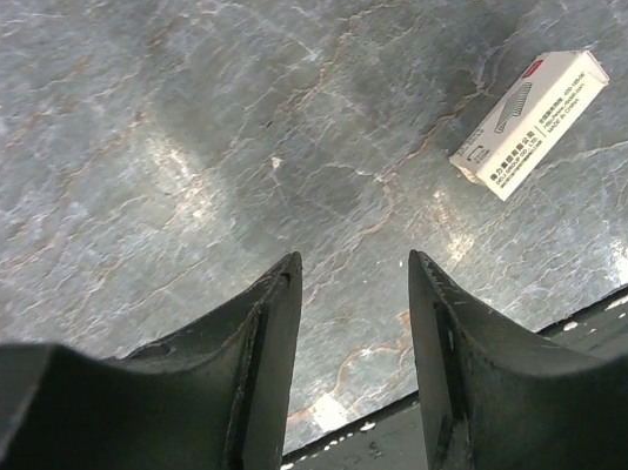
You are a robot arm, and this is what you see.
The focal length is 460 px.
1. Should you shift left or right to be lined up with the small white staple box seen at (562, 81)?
Right.
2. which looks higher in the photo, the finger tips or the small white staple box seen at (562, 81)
The small white staple box seen at (562, 81).
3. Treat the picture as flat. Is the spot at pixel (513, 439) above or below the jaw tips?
Below.
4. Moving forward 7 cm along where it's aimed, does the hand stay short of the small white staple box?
No.
